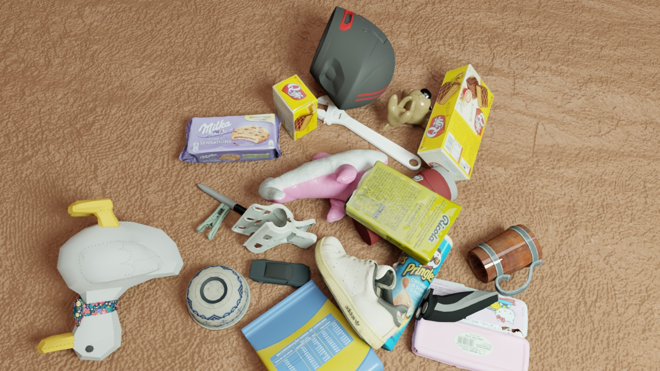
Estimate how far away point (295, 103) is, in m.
0.968
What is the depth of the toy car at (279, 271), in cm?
87.6
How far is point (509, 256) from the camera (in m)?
0.836
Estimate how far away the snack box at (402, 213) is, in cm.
85.0
